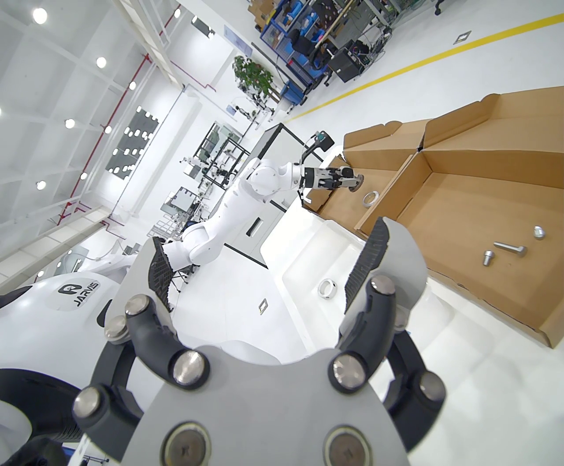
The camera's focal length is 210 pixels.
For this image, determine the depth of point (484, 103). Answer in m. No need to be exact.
0.43 metres
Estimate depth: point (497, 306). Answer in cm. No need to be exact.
26 centimetres
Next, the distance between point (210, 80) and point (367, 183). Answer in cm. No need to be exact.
604 centimetres
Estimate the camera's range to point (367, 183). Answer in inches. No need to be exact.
25 inches
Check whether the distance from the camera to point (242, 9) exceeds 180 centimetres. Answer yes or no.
Yes
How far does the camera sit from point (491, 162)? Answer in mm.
318 millimetres
